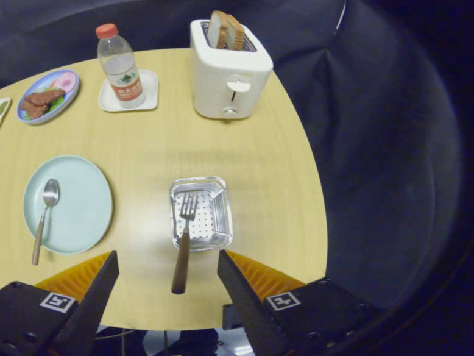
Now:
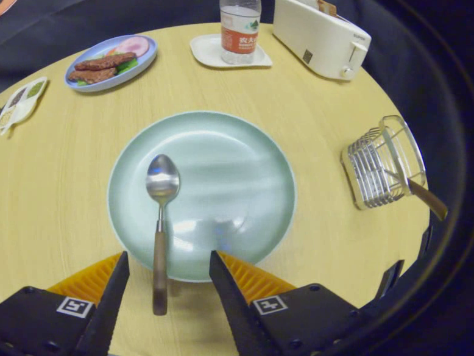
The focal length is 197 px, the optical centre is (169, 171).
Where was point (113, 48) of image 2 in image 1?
[53, 81]
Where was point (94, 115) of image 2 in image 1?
[29, 142]
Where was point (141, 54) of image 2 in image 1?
[68, 91]
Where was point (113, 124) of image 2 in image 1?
[37, 152]
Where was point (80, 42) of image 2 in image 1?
[42, 62]
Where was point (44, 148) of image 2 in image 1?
[2, 160]
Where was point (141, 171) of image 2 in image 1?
[41, 188]
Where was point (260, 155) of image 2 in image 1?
[102, 187]
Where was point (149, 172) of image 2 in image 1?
[45, 189]
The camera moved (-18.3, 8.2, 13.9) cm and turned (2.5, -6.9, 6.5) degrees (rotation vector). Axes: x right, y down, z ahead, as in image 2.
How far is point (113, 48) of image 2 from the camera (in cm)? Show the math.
In image 1: (53, 81)
Lens distortion: too large to triangulate
Estimated depth ≈ 35.7 cm
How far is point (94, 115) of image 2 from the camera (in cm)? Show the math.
In image 1: (29, 142)
Lens distortion: too large to triangulate
Estimated depth ≈ 30.4 cm
